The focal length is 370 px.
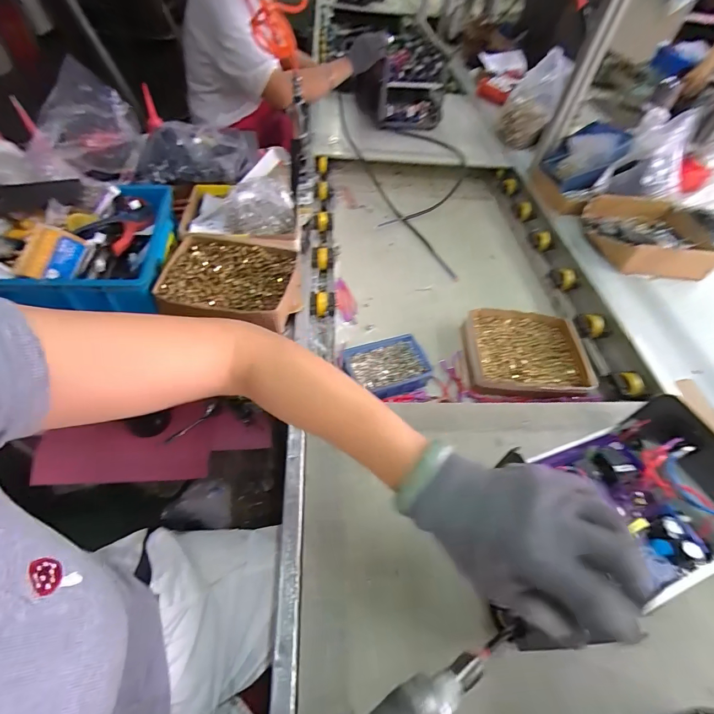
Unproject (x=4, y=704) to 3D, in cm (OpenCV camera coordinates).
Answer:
(-16.2, 15.9, 17.1)

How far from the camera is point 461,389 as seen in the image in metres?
0.690

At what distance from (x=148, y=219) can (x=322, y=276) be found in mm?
348

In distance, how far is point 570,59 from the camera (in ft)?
3.555

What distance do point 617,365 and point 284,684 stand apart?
0.732 m

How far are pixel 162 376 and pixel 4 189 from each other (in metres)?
0.689

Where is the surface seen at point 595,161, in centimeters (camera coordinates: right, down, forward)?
(62.3, -51.1, 97.1)

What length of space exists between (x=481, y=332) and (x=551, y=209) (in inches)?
19.74

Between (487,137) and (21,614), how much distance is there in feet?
4.783

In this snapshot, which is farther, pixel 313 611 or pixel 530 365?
pixel 530 365

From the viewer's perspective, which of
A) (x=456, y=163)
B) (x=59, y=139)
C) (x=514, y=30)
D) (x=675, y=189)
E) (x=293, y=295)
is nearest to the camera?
(x=293, y=295)

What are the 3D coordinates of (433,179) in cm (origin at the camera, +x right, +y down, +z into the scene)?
(23.7, -54.8, 114.8)

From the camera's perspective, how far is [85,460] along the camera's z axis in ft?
2.856

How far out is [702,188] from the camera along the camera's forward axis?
0.975 metres

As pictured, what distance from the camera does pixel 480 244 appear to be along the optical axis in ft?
3.138

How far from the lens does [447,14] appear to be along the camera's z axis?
188.3 cm

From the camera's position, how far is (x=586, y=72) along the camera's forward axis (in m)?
0.900

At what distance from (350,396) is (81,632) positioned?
216 millimetres

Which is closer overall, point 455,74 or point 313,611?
point 313,611

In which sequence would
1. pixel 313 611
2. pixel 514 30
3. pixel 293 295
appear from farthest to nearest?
pixel 514 30, pixel 293 295, pixel 313 611

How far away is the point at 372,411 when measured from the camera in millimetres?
312

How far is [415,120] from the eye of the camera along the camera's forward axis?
119.8cm
